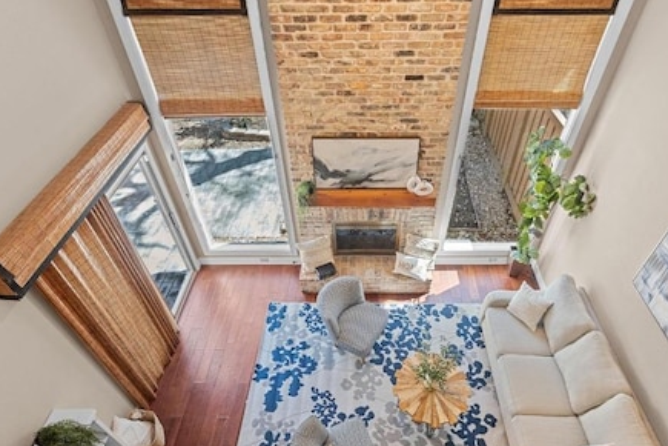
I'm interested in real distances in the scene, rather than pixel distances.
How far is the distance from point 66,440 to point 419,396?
258 centimetres

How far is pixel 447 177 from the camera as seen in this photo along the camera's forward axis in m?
4.75

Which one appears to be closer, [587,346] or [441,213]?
[587,346]

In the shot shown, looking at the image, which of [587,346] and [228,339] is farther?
[228,339]

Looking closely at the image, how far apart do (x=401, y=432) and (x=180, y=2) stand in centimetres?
424

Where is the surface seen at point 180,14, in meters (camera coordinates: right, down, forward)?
(-1.28, -1.74, 3.86)

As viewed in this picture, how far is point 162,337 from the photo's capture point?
453 centimetres

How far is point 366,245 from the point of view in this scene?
17.9ft

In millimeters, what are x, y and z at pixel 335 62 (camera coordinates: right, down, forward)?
(28, -1430, 3991)

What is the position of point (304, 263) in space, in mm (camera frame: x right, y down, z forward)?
(-341, 509, 5263)

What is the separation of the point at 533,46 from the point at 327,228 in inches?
112

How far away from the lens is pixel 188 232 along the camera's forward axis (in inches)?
214

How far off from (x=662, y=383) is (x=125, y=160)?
4.74 metres

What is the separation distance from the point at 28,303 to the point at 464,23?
154 inches

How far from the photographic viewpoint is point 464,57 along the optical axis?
3.98 metres

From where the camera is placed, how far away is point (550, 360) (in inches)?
153

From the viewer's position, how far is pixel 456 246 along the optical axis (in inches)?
217

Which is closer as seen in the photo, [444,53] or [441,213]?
[444,53]

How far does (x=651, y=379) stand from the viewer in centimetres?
315

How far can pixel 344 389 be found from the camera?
427 cm

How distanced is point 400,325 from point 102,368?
2.95 metres

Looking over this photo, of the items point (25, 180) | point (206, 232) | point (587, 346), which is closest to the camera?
point (25, 180)

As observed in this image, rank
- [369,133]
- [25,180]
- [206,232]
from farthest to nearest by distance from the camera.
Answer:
[206,232]
[369,133]
[25,180]
